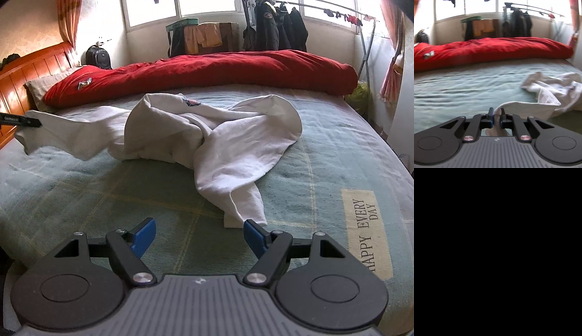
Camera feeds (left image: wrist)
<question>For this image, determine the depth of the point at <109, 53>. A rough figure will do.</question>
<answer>approx. 184cm</answer>
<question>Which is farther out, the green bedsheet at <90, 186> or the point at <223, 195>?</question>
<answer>the green bedsheet at <90, 186></answer>
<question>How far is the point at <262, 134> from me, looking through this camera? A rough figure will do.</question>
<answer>approx. 34cm</answer>
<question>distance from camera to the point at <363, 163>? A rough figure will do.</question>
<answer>approx. 29cm</answer>
